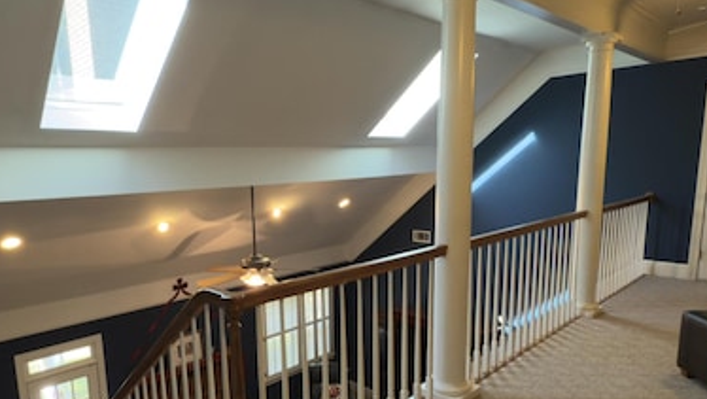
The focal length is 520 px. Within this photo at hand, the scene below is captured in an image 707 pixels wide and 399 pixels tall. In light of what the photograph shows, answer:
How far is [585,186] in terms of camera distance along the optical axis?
4.32m

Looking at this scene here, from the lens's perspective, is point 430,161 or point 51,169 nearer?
point 51,169

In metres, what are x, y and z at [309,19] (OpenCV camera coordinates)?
(-0.33, -1.24, 3.75)

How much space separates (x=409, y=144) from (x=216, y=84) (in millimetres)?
3426

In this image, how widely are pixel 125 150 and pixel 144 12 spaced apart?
1.15 meters

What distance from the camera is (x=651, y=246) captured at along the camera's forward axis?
228 inches

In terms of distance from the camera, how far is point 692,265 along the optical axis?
557cm

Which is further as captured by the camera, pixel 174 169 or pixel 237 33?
pixel 174 169

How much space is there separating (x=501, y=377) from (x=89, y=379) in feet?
16.6

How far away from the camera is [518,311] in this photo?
3.76 meters

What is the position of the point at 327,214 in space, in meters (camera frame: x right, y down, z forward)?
(-0.38, 0.23, 7.27)

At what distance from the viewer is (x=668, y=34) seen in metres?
5.48

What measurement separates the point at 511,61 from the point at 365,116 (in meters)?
1.91

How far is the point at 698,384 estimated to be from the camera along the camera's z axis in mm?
3184

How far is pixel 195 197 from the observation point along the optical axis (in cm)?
510

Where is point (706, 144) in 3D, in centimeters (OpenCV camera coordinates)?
(340, -50, 544)

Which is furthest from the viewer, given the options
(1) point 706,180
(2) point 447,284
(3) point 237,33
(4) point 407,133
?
(4) point 407,133

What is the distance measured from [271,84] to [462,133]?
190cm

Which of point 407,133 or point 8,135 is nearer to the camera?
point 8,135

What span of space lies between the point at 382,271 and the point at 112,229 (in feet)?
11.6

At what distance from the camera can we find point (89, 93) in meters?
3.52

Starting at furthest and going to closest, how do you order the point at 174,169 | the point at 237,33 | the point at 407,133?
the point at 407,133 > the point at 174,169 > the point at 237,33

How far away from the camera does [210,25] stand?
3.34 metres
